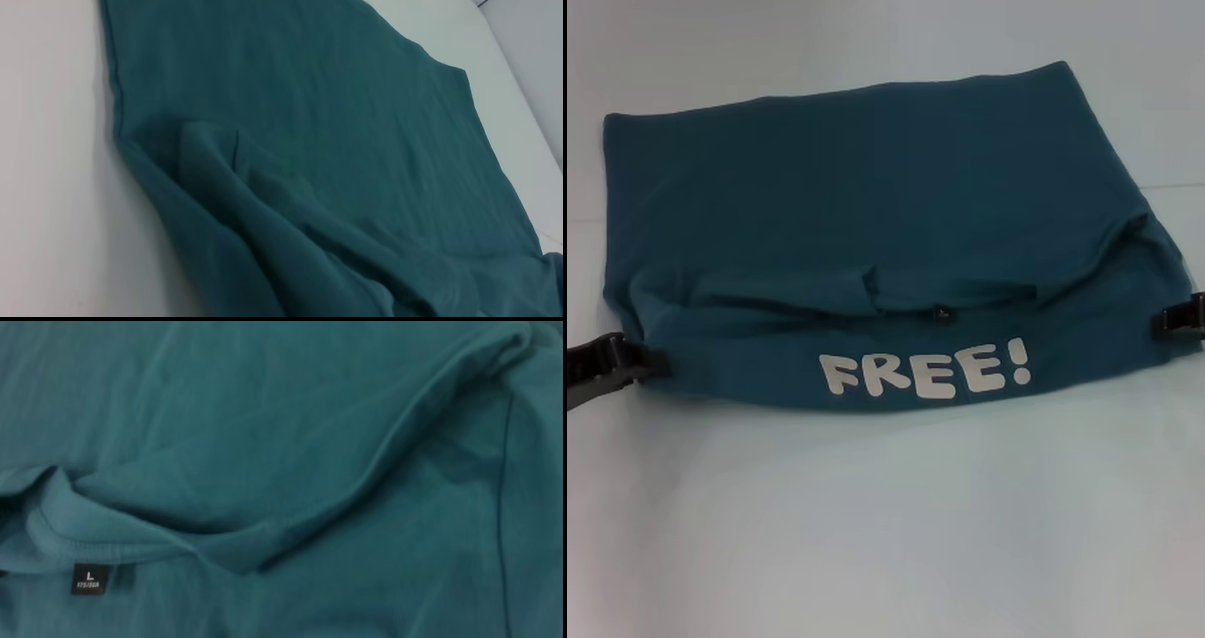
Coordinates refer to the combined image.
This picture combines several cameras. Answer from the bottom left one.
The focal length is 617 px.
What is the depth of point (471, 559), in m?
0.233
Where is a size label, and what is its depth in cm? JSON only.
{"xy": [90, 578], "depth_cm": 27.5}
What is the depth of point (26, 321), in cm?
44.2
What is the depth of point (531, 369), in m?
0.255
